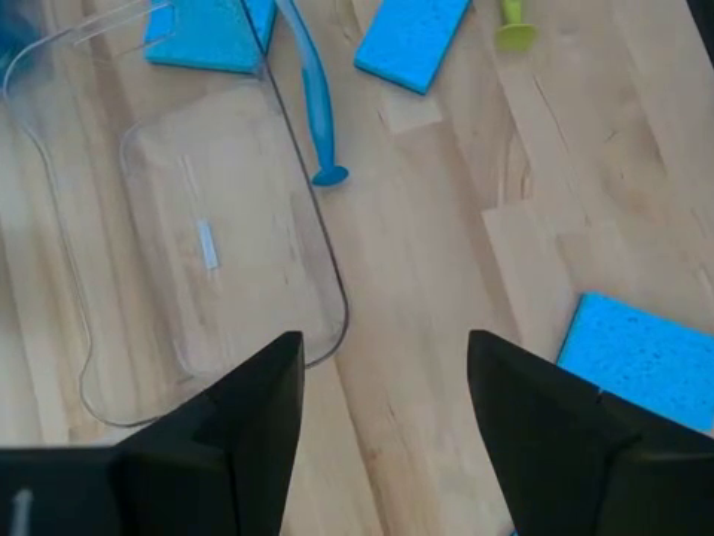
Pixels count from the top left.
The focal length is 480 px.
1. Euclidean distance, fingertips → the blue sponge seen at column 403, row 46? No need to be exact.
About 328 mm.
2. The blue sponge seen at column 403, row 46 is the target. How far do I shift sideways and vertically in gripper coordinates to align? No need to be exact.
Right by 33 mm, up by 93 mm.
